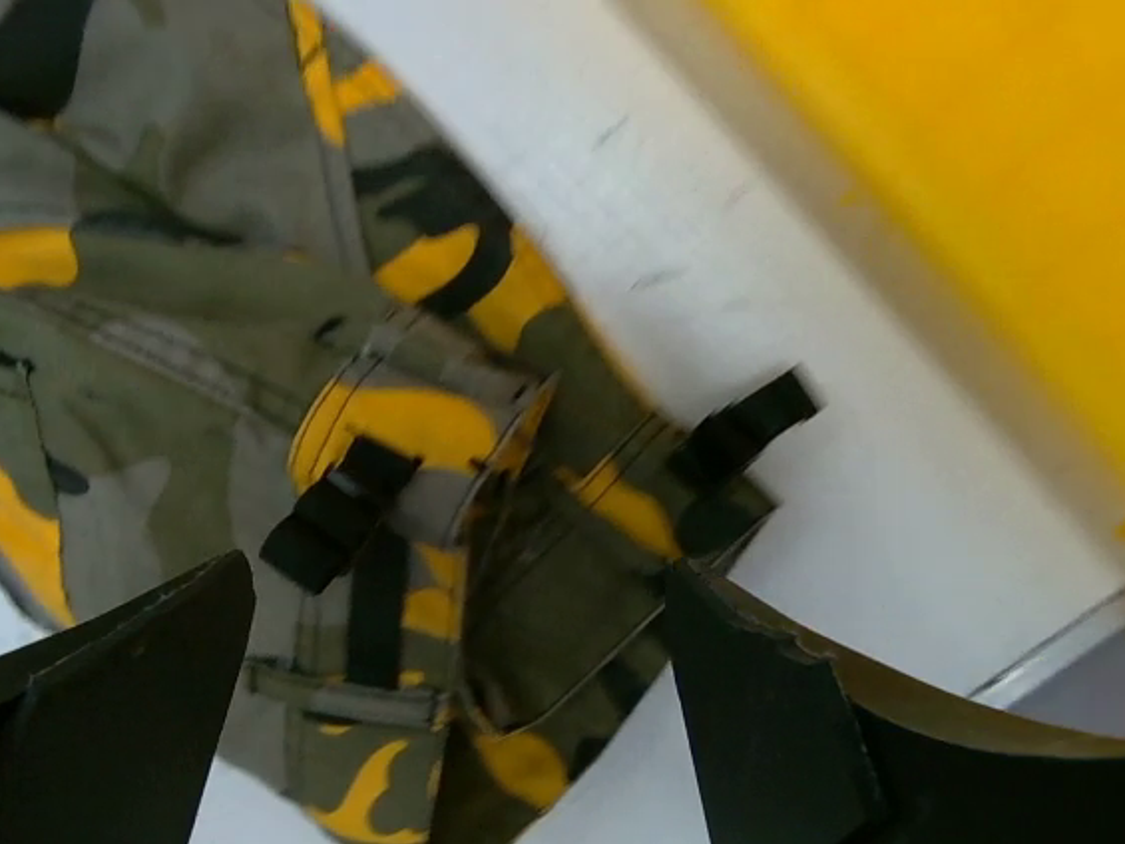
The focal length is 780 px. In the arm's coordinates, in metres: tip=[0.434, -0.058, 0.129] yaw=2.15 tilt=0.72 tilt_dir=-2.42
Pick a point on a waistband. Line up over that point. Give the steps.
Waistband: pixel (433, 426)
Where the gripper would land: (508, 491)
Error right in the image ≈ -0.014 m
Error up in the image ≈ 0.025 m
Image right, in the arm's axes = (cos(yaw), sin(yaw)) = (cos(2.15), sin(2.15)) = (-0.547, 0.837)
Image up, in the arm's axes = (-sin(yaw), cos(yaw)) = (-0.837, -0.547)
Move = error right × image right + error up × image up = -0.014 × (-0.547, 0.837) + 0.025 × (-0.837, -0.547) = (-0.013, -0.025) m
New position = tip + move = (0.434, -0.058) + (-0.013, -0.025) = (0.421, -0.083) m
Distance to move = √((-0.013)² + (-0.025)²) = 0.028 m
Lined up already (within 0.02 m)? 0.028 ≥ 0.02, so no
